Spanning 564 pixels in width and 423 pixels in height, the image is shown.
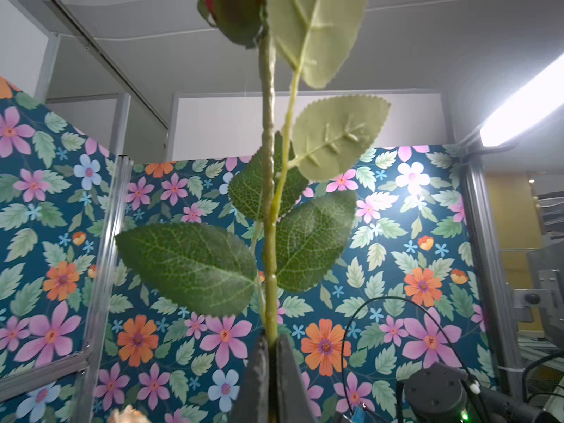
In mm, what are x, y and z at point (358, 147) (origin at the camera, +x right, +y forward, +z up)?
(31, 98, 24)

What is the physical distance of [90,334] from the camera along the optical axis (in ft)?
2.023

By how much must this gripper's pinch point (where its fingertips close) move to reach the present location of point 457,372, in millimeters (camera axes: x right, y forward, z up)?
(193, 165, -110)

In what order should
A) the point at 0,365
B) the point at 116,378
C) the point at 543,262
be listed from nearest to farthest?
the point at 0,365, the point at 543,262, the point at 116,378

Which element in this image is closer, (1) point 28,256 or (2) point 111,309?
(1) point 28,256

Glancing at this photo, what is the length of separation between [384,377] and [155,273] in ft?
2.154

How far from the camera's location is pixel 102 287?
652 millimetres

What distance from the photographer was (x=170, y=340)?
2.036 feet

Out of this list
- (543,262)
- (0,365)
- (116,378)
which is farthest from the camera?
(116,378)

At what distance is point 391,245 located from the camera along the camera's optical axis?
0.626 meters

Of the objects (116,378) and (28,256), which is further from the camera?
(116,378)

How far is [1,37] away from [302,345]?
3.314 feet

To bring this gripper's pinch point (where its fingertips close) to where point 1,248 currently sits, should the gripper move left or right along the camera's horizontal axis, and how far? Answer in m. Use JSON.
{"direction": "left", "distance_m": 0.545}

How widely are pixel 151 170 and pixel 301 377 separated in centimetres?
82.2

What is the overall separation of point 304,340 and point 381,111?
1.982ft

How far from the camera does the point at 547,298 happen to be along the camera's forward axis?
0.521 metres

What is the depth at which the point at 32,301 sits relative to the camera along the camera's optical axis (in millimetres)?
493

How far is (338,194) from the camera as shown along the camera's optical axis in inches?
4.30

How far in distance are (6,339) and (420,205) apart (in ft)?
3.189

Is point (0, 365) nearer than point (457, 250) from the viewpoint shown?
Yes

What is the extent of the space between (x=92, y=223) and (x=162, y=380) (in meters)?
0.444

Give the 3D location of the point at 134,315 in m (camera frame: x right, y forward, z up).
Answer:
(-0.414, 0.645, -0.272)

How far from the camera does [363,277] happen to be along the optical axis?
0.614 meters

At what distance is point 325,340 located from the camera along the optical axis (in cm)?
58.9

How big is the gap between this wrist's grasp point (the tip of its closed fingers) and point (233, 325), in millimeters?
583

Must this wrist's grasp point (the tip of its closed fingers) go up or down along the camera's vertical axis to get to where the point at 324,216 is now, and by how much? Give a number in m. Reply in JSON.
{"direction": "up", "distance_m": 0.050}

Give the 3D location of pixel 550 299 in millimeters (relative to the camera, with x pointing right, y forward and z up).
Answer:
(570, 519, -175)
